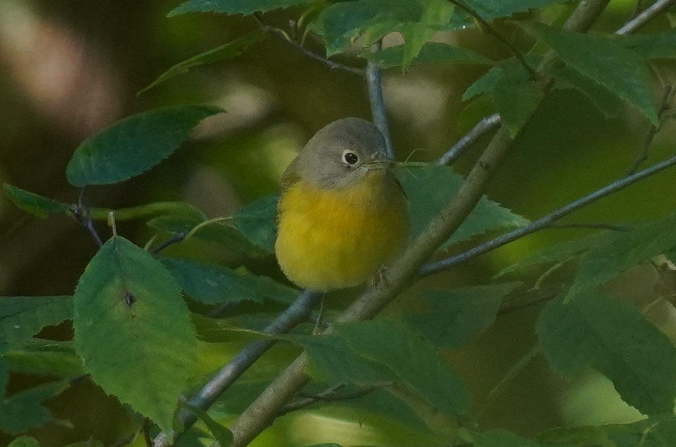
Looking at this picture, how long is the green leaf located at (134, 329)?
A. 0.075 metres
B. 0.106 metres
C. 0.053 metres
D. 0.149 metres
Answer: A
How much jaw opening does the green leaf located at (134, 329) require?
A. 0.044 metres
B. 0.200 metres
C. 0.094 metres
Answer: A
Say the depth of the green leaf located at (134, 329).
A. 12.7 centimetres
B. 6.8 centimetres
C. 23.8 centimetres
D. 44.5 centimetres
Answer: D
